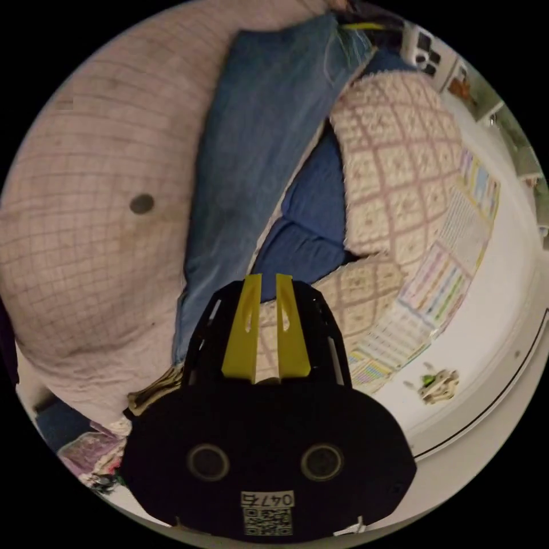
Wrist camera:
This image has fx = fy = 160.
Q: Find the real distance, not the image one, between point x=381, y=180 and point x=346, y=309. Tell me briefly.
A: 25.1 inches
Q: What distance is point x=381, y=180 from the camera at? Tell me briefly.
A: Depth: 19.1 inches.
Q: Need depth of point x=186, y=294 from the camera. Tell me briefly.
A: Around 16.4 inches.
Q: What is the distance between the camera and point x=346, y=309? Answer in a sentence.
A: Its depth is about 31.4 inches.
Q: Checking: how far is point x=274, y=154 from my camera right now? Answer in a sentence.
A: The depth is 14.5 inches.
